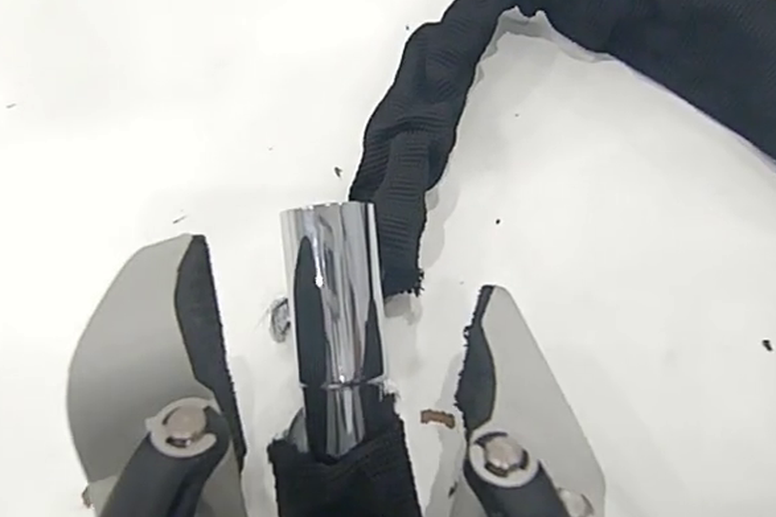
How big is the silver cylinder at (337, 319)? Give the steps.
True size ≈ 4.7 cm
Edge pixels: (324, 203), (353, 448)
Size in the image = √((353 − 324)² + (448 − 203)²) = 247 px
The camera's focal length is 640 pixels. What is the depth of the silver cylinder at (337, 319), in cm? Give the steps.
Depth = focal length × true size / size in the image = 640 × 4.7 / 247 = 12.2 cm
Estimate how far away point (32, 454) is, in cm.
15.2
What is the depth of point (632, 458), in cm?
14.1
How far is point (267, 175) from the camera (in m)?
0.186
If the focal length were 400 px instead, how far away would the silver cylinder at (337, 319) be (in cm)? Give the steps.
Depth = focal length × true size / size in the image = 400 × 4.7 / 247 = 7.6 cm
